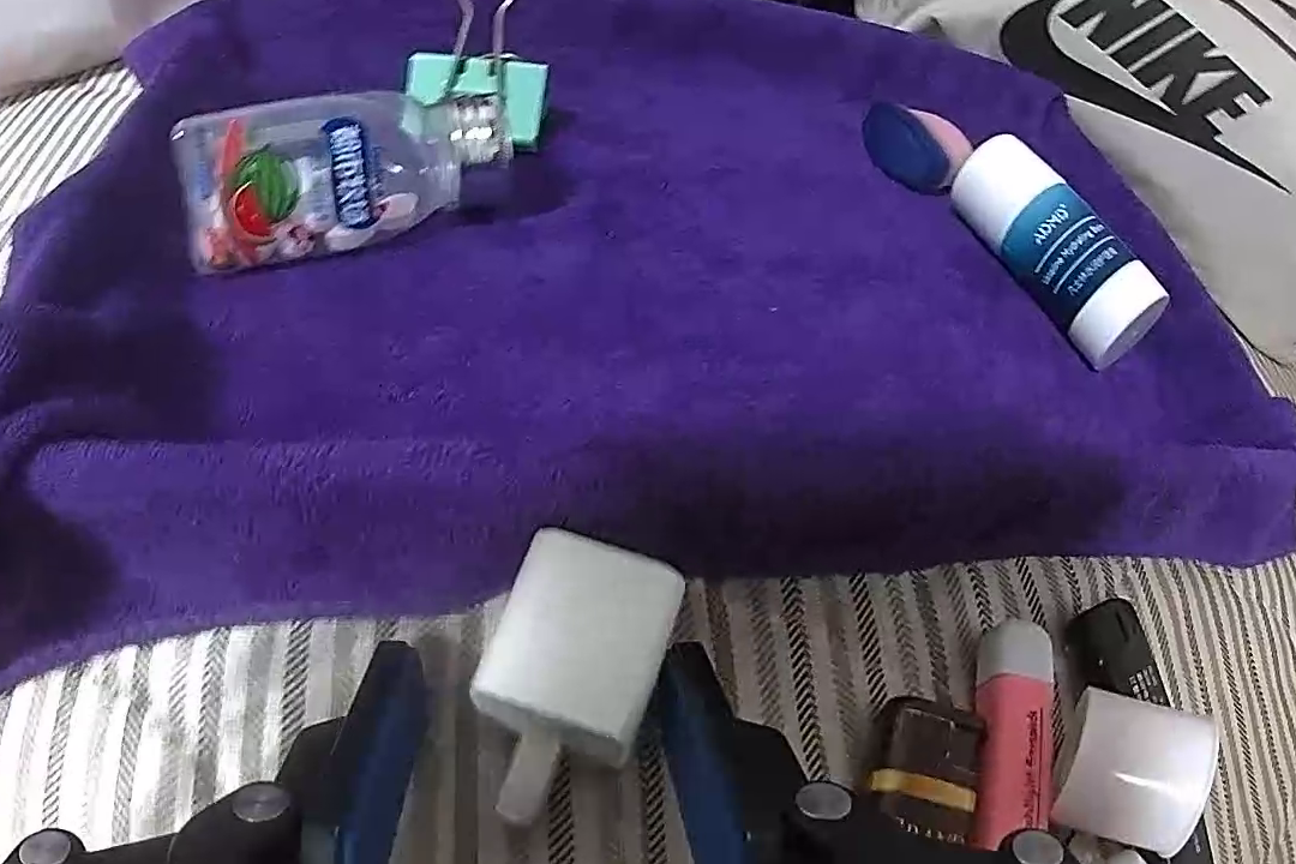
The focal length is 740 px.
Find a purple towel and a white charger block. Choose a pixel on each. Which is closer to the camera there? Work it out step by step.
Purple towel: pixel (672, 387), depth ≈ 16.1 cm
White charger block: pixel (582, 663), depth ≈ 10.4 cm
Depths: 10.4 < 16.1
Closer to the camera: white charger block
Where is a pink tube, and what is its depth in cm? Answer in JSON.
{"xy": [1014, 735], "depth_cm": 11.5}
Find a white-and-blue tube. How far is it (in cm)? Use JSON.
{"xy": [1056, 243], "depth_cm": 17.2}
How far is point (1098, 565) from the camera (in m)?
0.15
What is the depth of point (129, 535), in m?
0.11
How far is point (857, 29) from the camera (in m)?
0.23
